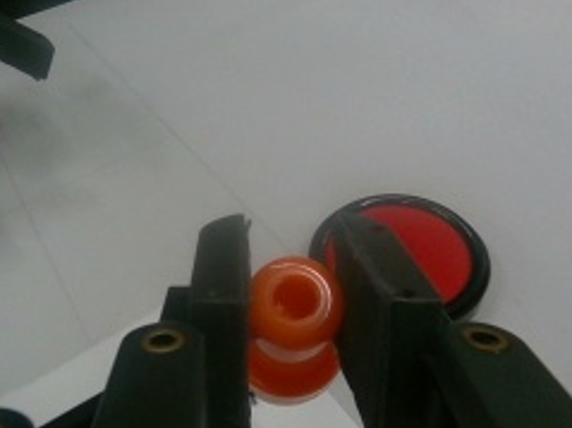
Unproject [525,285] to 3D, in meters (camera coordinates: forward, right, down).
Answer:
(0.208, 0.092, 0.028)

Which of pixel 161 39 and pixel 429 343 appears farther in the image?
pixel 161 39

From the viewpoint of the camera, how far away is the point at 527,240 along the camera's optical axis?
22.4 cm

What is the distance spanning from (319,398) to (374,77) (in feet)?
0.69

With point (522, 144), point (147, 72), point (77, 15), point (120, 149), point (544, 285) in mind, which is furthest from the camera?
point (77, 15)

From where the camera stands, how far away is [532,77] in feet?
1.01

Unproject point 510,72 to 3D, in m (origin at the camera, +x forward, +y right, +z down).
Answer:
(0.314, 0.129, -0.082)

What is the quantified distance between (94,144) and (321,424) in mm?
210

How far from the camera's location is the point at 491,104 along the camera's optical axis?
11.59 inches

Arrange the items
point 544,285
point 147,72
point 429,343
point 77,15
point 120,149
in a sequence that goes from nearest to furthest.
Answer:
point 429,343 → point 544,285 → point 120,149 → point 147,72 → point 77,15

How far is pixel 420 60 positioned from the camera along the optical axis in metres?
0.33

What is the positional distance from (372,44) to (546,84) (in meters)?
0.11

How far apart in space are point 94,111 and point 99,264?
5.19 inches

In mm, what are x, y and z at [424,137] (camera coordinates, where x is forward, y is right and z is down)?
(279, 72, -40)

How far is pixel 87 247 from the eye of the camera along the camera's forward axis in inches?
9.51

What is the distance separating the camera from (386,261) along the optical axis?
87 mm

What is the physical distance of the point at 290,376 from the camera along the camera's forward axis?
95mm

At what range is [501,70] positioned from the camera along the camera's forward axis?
317mm

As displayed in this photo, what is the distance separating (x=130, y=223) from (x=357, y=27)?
0.719ft

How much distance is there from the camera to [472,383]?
64 mm

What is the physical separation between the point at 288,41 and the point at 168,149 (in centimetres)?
13.0

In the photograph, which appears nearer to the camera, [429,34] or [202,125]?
[202,125]

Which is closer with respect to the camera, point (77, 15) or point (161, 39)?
point (161, 39)
